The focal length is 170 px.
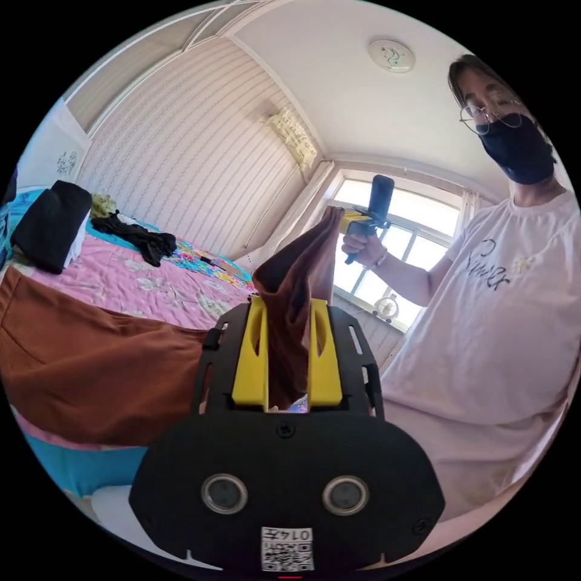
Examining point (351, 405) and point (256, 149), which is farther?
point (256, 149)

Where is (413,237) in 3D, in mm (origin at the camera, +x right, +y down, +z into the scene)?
(1466, -724, 1682)

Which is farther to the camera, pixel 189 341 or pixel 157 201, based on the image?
pixel 157 201

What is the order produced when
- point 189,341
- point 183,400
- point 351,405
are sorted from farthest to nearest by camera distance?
point 189,341
point 183,400
point 351,405

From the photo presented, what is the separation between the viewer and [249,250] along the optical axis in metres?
2.426

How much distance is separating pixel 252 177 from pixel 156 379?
2.343 metres

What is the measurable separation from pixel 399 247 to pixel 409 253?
0.144 meters

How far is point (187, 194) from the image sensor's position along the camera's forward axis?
4.773 feet

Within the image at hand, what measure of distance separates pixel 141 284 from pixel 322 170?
110.67 inches

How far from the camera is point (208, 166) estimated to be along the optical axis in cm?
141.5

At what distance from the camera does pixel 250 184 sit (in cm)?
187.2

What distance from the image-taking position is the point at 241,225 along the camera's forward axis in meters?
2.119

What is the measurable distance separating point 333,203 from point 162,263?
7.957 feet

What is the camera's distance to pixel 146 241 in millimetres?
666

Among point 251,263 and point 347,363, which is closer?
point 347,363

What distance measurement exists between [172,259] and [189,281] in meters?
0.320

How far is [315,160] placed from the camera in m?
2.159

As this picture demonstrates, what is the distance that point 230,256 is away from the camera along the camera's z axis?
2.269m

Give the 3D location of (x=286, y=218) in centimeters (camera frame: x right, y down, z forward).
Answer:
(-8.3, -115.0, 233.8)

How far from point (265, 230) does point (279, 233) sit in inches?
9.96

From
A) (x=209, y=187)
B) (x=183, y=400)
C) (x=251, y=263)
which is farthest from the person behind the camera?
(x=251, y=263)

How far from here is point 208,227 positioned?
183.7cm

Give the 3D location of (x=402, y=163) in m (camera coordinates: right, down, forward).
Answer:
(1.404, -1.711, 1.482)
